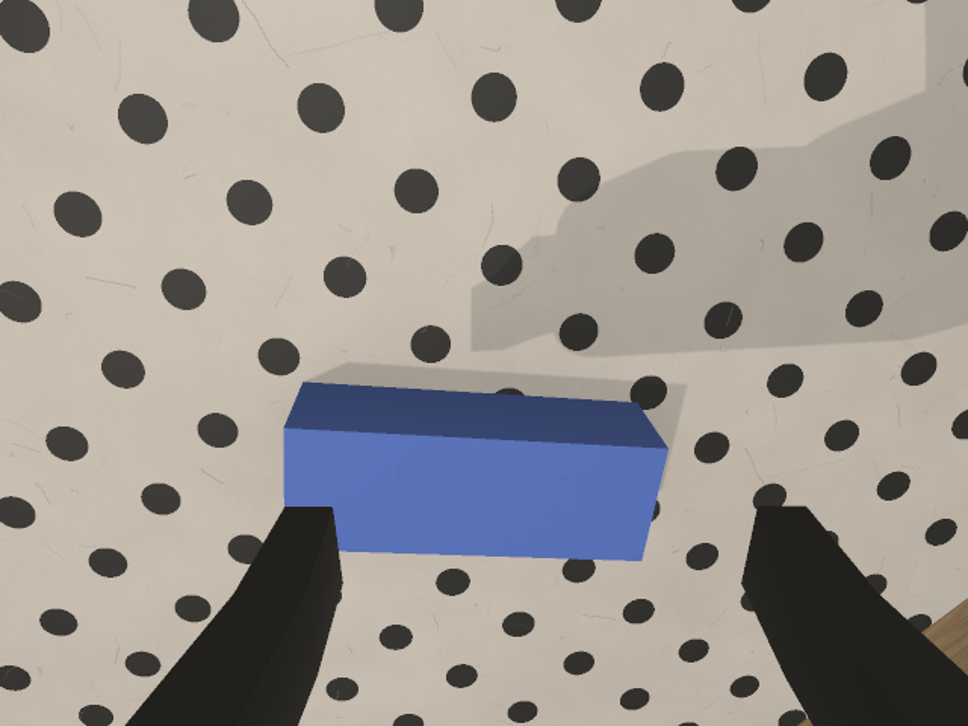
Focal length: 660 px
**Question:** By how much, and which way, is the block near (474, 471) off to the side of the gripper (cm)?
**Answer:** left: 1.5 centimeters

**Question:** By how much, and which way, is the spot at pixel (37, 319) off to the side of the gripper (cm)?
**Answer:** left: 14.5 centimeters

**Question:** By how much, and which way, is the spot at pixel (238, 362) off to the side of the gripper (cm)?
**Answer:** left: 8.9 centimeters

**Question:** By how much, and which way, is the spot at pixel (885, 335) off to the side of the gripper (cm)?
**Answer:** right: 12.3 centimeters

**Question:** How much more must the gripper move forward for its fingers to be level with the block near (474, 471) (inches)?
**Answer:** approx. 2.2 inches

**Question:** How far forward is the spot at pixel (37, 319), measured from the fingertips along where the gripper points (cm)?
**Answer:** approx. 7.8 centimeters

